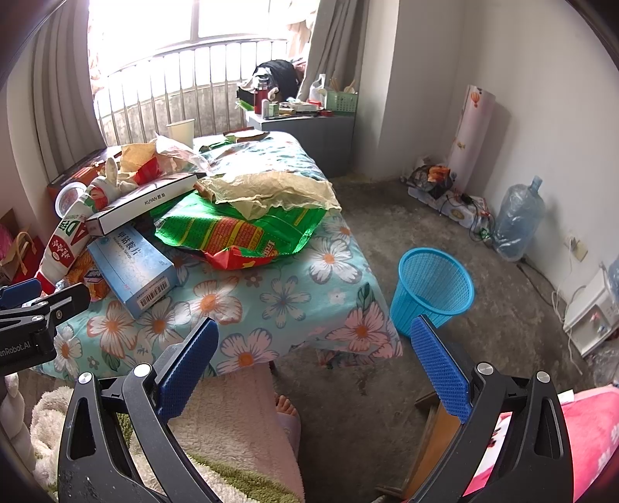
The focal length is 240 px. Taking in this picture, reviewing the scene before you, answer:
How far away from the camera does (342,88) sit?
1221mm

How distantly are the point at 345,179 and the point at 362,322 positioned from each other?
52.43 inches

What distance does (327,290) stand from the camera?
228 mm

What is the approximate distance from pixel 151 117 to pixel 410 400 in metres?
2.745

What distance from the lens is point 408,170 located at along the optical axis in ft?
4.962

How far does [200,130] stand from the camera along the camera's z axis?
1.968 m

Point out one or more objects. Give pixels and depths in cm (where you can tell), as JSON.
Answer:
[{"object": "grey cabinet", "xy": [306, 136], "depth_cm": 117.5}, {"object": "big water bottle", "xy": [518, 221]}, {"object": "blue mesh bin", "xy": [433, 294]}]

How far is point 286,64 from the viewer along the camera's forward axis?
135.1 cm

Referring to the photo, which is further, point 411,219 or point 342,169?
point 342,169

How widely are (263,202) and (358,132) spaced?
1370 mm

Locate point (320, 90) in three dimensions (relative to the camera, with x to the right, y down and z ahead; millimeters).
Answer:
(31, -923, 1139)

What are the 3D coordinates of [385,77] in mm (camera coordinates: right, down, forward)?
(390, -976, 1025)

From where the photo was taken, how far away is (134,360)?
167 millimetres

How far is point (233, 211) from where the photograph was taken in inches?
11.01

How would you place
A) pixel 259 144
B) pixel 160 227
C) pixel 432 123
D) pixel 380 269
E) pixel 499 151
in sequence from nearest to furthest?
pixel 160 227, pixel 259 144, pixel 380 269, pixel 499 151, pixel 432 123

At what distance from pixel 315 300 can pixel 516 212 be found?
1.290m

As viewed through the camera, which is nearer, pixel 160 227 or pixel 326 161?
pixel 160 227

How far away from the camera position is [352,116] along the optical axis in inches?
48.53
